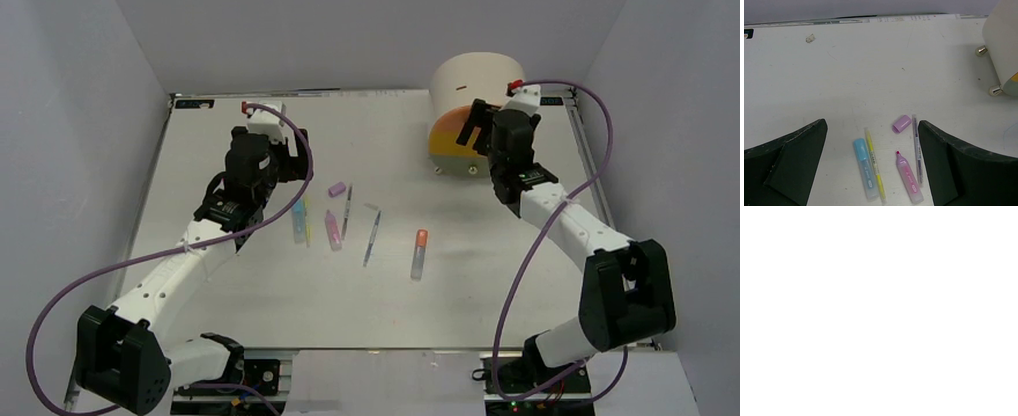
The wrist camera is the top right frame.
Question: What's the distance to the yellow pen at (874,164) from the camera position? Roughly is fine.
Answer: The yellow pen at (874,164) sits about 34 cm away.

Question: Give an estimate of the distance between the yellow pen at (874,164) and the pink marker at (909,176). Roughly is fine.
Answer: Best guess: 7 cm.

Question: The blue marker at (864,168) and the thin purple pen at (916,148): distance? Roughly is fine.
Answer: Looks like 12 cm.

Question: Find the distance between the blue marker at (864,168) and the camera. Roughly is fine.
Answer: It's about 34 cm away.

Question: Estimate how far from the lens point (959,120) is. Roughly is fine.
Answer: About 40 cm from the camera.

